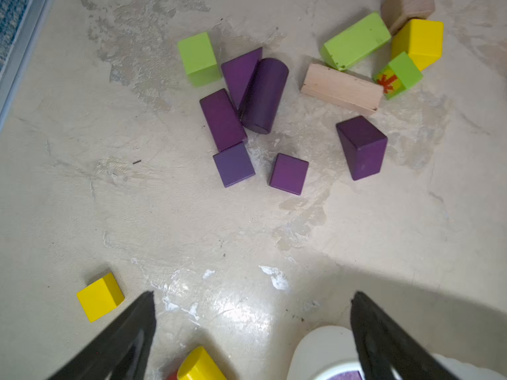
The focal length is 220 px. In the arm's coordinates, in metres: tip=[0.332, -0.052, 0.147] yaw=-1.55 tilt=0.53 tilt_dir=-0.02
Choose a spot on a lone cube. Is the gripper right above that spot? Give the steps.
Lone cube: pixel (288, 174)
Going straight down, the gripper lands at: (252, 237)
Gap right in the image ≈ 0.032 m
Gap up in the image ≈ 0.058 m
Image right, in the arm's axes = (cos(yaw), sin(yaw)) = (cos(-1.55), sin(-1.55)) = (0.021, -1.000)
Image up, in the arm's axes = (-sin(yaw), cos(yaw)) = (1.000, 0.021)
Move = gap right × image right + gap up × image up = 0.032 × (0.021, -1.000) + 0.058 × (1.000, 0.021) = (0.059, -0.031) m
New position = tip + move = (0.332, -0.052) + (0.059, -0.031) = (0.391, -0.083) m
Distance to move = √(0.059² + (-0.031)²) = 0.067 m
Lined up (within 0.02 m)? 0.067 ≥ 0.02, so no
